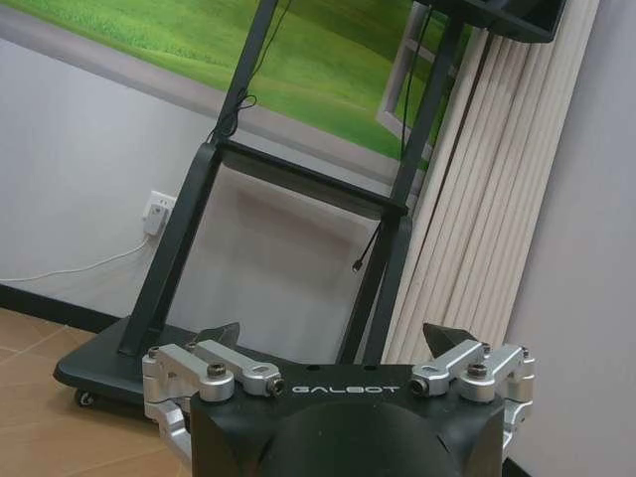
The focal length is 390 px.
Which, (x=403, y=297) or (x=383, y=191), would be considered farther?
(x=383, y=191)

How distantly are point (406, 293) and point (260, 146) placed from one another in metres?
0.610

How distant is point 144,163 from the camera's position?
43.60 inches

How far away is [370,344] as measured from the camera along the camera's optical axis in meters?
0.916

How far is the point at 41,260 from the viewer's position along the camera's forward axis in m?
1.069

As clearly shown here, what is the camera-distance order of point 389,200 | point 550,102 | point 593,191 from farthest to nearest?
1. point 550,102
2. point 593,191
3. point 389,200

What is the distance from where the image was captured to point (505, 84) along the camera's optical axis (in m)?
1.153

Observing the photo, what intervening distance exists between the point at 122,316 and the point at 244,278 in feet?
1.188

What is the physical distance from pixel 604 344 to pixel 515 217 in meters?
0.414

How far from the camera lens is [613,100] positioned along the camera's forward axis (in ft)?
3.575

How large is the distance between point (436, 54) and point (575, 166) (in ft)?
1.734

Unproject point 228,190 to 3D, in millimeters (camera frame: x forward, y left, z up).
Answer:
(1155, 252, 154)

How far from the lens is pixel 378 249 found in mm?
1097

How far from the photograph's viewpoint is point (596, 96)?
1.148m

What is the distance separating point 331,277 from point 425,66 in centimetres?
74.7

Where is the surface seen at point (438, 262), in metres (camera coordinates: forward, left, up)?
(1.121, -0.362, -0.060)

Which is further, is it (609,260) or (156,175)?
(156,175)

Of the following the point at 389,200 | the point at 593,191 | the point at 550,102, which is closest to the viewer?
the point at 389,200

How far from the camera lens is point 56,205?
3.511ft

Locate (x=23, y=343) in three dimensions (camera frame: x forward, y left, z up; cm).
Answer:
(89.8, 67.4, -23.5)

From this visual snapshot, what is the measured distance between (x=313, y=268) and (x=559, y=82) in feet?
3.109

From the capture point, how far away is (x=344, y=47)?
3.940 ft

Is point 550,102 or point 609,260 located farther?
point 550,102
